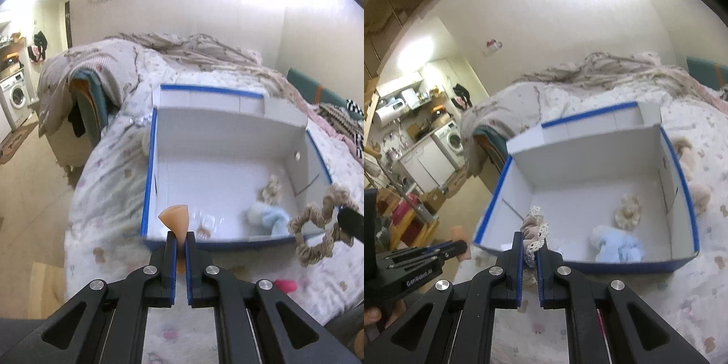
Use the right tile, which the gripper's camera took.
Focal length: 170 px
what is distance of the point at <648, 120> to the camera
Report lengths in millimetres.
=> ~377 mm
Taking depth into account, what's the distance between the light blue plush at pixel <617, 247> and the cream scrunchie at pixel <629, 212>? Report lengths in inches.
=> ~3.6 in
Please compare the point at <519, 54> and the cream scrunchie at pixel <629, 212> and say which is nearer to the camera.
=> the cream scrunchie at pixel <629, 212>
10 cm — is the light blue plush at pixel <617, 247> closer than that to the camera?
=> no
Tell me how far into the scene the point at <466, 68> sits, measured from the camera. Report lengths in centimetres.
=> ~303.7 cm
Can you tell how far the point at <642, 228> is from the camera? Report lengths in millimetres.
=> ~276 mm
